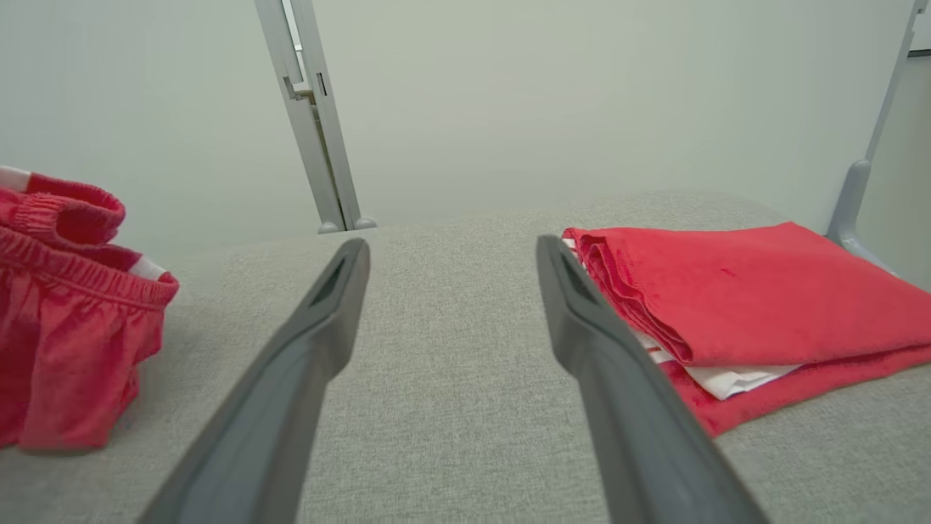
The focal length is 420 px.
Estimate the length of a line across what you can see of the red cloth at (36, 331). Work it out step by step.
Actual span ≈ 14.9 cm
Edge pixels: (36, 175), (36, 447)
Span in pixels = 447 − 175 = 272 px
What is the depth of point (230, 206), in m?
0.77
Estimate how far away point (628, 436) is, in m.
0.06
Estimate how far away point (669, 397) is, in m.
0.07
